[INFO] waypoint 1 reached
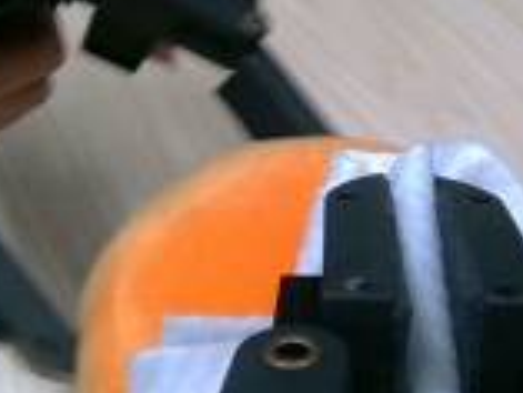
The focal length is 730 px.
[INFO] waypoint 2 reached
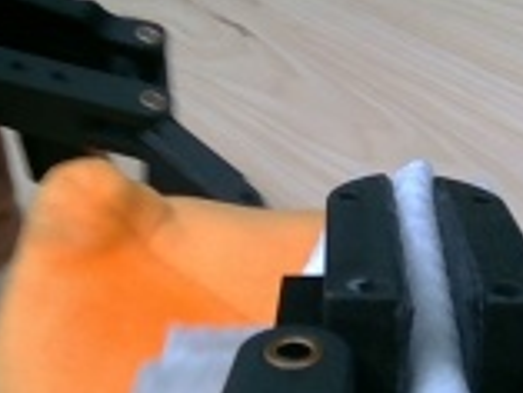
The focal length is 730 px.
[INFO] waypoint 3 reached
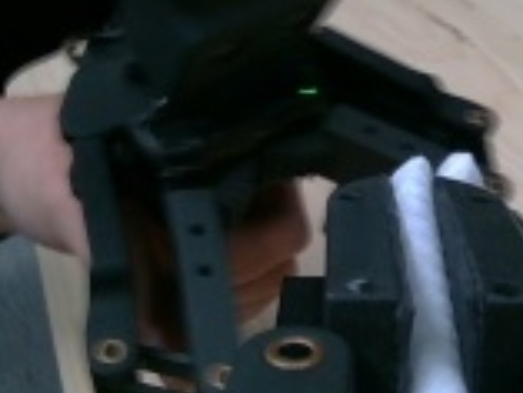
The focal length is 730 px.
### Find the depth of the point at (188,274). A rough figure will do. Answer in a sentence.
The distance from the camera to the point at (188,274) is 15 centimeters.

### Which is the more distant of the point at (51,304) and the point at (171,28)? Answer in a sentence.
Measured from the camera, the farther of the point at (51,304) and the point at (171,28) is the point at (51,304).

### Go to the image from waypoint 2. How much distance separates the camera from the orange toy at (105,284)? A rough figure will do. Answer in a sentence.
The camera is separated from the orange toy at (105,284) by 13 centimeters.

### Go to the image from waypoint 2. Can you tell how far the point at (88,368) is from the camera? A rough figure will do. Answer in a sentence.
The distance between the lens and the point at (88,368) is 12 centimeters.

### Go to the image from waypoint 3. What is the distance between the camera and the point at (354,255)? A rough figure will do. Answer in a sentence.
The z-distance from the camera to the point at (354,255) is 8 centimeters.

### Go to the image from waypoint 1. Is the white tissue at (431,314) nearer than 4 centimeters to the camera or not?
no

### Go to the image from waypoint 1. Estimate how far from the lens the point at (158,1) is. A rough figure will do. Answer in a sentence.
From the lens, the point at (158,1) is about 18 centimeters away.

